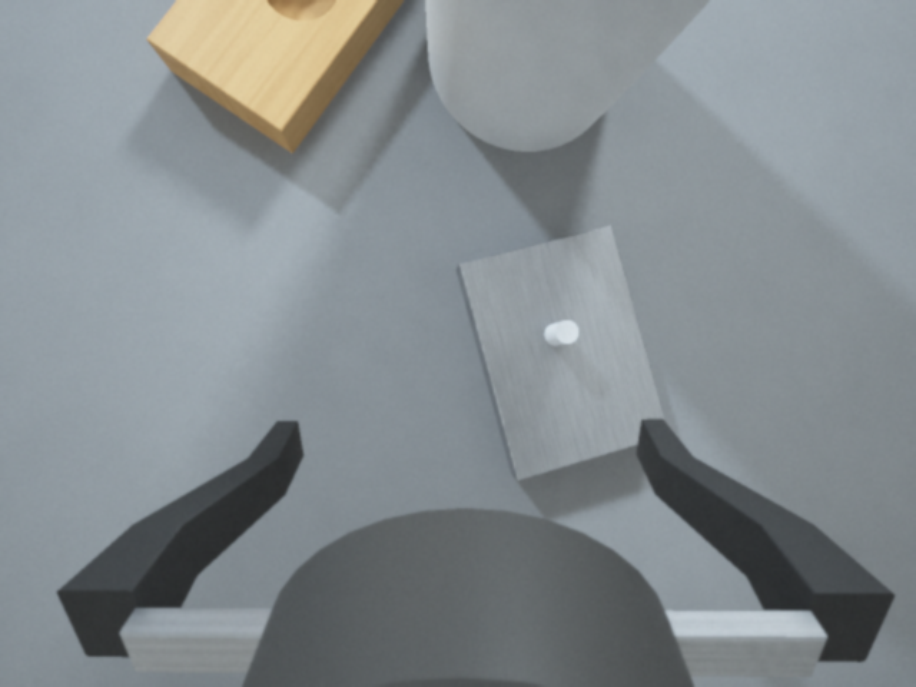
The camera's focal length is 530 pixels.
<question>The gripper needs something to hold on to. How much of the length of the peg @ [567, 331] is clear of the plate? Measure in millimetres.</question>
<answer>15</answer>
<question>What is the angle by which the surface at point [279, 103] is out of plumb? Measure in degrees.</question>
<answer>90</answer>
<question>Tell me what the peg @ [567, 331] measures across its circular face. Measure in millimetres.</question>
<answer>9</answer>
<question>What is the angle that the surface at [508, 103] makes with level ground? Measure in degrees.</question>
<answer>86</answer>
